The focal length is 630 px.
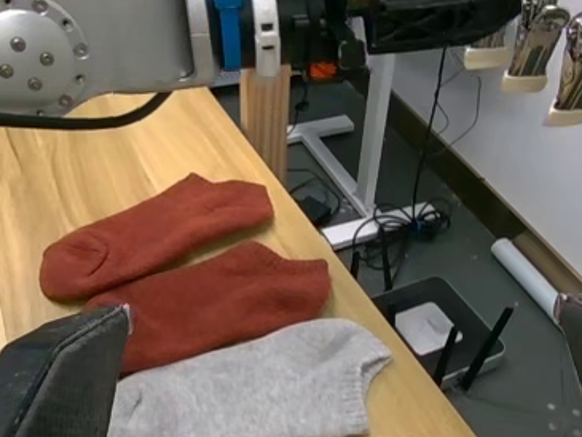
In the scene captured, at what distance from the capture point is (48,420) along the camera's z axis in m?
0.070

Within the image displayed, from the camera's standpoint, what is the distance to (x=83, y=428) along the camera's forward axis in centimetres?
8.0

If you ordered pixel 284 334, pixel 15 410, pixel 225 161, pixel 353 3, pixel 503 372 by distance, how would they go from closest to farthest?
1. pixel 15 410
2. pixel 353 3
3. pixel 284 334
4. pixel 225 161
5. pixel 503 372

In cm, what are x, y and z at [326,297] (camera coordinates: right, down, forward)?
(2.4, 5.5, 42.6)

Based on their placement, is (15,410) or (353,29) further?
(353,29)

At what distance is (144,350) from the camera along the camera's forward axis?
1.249 ft

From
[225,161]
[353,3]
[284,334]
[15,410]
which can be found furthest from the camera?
[225,161]

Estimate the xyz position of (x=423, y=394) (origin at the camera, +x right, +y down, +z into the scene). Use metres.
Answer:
(0.082, 0.110, 0.382)

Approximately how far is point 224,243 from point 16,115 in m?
0.235

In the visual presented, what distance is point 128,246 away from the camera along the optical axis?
0.464 metres

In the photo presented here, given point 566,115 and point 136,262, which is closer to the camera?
point 566,115

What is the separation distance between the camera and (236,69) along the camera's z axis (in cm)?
29.3

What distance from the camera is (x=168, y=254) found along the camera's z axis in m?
0.456

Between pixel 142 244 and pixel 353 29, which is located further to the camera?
pixel 142 244

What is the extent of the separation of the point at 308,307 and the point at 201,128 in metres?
0.252

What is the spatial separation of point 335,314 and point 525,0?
8.89 inches

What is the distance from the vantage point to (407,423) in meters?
0.367

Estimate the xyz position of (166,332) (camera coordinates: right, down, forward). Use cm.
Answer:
(-8.1, 7.4, 40.2)

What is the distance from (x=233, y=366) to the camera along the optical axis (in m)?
0.384

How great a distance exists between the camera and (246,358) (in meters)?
0.389

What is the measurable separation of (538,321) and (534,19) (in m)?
1.095

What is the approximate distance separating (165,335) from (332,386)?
11.2 centimetres

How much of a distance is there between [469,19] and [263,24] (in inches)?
3.77
